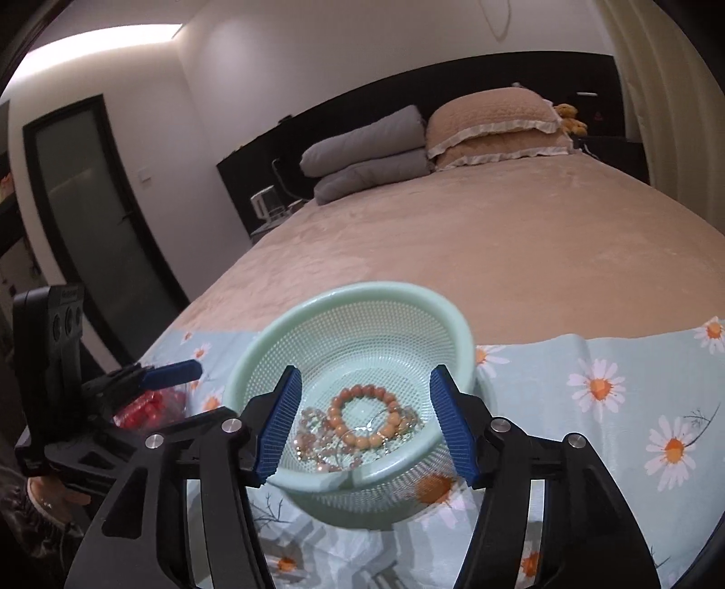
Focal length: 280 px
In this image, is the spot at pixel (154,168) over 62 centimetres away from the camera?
Yes.

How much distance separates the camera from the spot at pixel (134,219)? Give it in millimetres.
1309 millimetres.

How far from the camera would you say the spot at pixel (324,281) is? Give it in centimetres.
51.2 centimetres.

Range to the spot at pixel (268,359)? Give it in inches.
10.5 inches.

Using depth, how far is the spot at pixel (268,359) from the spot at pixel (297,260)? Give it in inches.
18.3 inches.

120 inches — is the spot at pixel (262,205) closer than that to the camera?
Yes.

